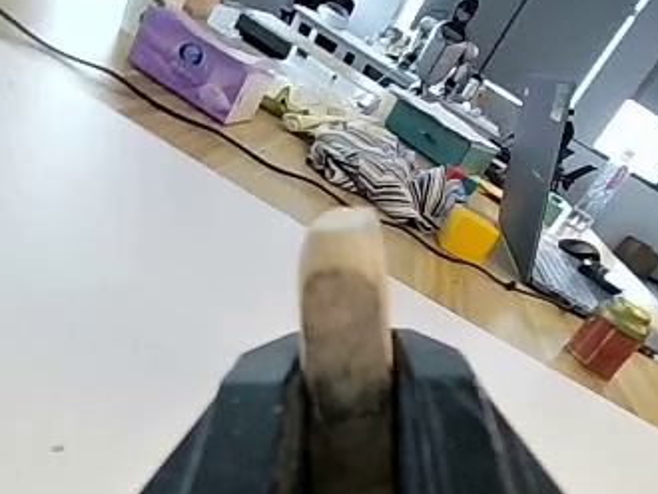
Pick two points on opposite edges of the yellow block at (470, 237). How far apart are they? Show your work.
Real size ~ 5.8 cm
Edges: (445, 224), (491, 248)
Size in pixels = sqrt((491 - 445)**2 + (248 - 224)**2) = 52 px
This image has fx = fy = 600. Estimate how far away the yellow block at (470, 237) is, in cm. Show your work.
Depth = focal length * real size / size in pixels = 600 * 5.8 / 52 = 66.9 cm
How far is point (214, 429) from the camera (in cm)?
7.1
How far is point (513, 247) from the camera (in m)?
0.81
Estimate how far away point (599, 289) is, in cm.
84.1
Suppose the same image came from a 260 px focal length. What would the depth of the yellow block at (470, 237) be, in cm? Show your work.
Depth = focal length * real size / size in pixels = 260 * 5.8 / 52 = 29.0 cm
